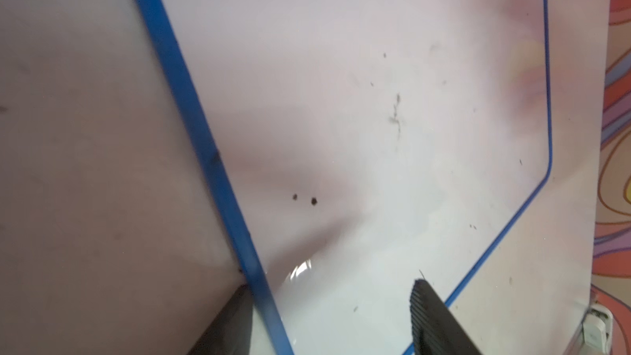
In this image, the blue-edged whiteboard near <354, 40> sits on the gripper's right.
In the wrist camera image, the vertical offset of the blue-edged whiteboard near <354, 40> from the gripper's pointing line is 8 centimetres up.
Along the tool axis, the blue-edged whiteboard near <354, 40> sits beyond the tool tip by 6 centimetres.
